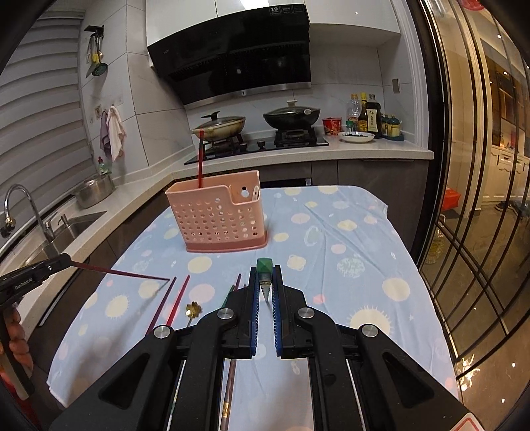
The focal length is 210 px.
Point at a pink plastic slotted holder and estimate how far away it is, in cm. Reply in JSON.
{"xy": [218, 217], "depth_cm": 38.8}
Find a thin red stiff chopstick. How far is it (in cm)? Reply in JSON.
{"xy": [159, 310], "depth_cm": 30.2}
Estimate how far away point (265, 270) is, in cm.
12.3
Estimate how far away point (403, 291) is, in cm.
26.5
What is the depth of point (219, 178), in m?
0.41
